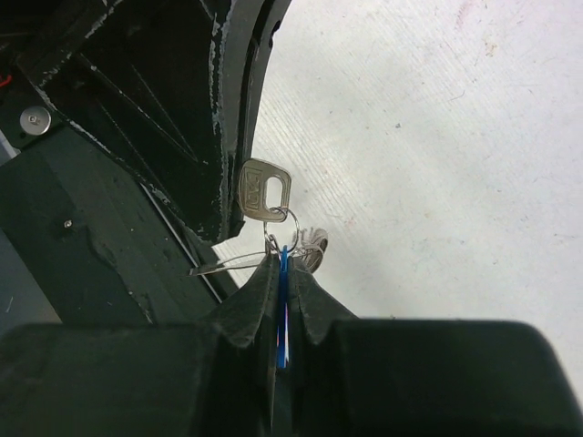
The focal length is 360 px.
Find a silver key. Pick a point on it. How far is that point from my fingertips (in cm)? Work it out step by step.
Where the fingertips would meet: at (282, 262), depth ≈ 14.9 cm
Silver key: at (258, 172), depth ≈ 13.3 cm
Ahead = object depth - fingertip depth = 13.3 - 14.9 = -1.6 cm
Right of the fingertips ≈ -0.9 cm
Down from the fingertips ≈ -3.5 cm
Straight-line distance = √(ahead² + right² + down²) = √((-1.6)² + (-0.9)² + (-3.5)²) = 4.0 cm
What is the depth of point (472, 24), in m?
0.367
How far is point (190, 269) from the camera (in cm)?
35.0
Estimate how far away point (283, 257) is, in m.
0.138
